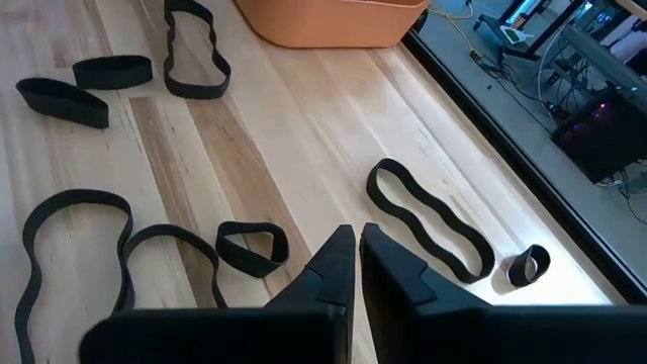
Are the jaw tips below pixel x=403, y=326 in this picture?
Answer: no
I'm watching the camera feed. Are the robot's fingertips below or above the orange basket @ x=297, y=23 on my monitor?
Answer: below
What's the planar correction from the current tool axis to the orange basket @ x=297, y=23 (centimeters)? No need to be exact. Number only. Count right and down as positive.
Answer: [-5, -9]
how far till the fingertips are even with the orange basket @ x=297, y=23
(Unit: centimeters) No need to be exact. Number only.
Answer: 31
